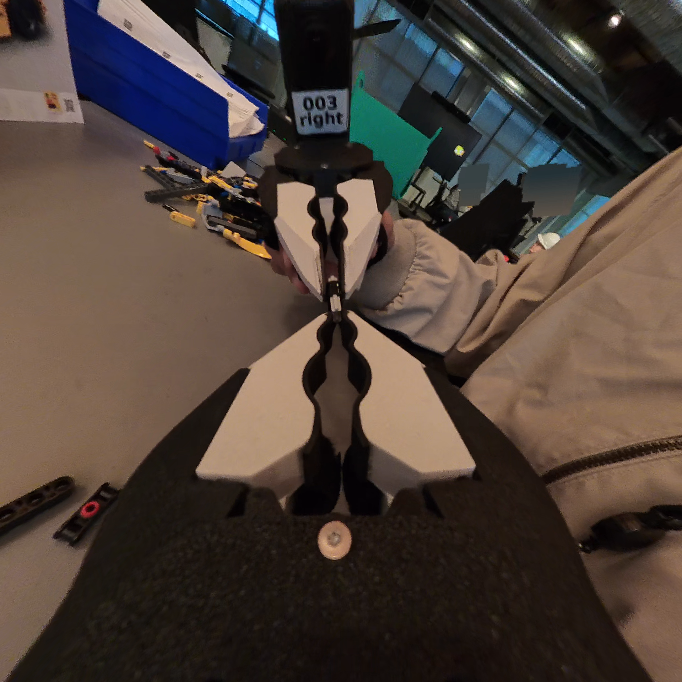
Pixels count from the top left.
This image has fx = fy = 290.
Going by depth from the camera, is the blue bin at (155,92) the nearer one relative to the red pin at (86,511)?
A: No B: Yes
A
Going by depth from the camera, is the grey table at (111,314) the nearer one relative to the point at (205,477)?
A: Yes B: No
B
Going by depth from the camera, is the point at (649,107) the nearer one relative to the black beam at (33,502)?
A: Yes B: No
B
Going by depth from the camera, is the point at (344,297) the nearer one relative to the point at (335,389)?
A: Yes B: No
A
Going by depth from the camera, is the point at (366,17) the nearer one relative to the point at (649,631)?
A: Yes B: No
B
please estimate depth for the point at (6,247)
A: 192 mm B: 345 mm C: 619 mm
A
